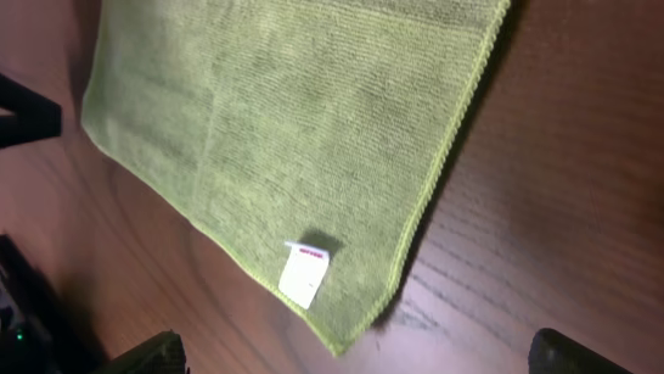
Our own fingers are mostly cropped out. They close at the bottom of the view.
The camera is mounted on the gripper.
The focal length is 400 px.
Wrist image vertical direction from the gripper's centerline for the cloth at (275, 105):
up
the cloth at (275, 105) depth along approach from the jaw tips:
139 mm
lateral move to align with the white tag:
left 24 mm
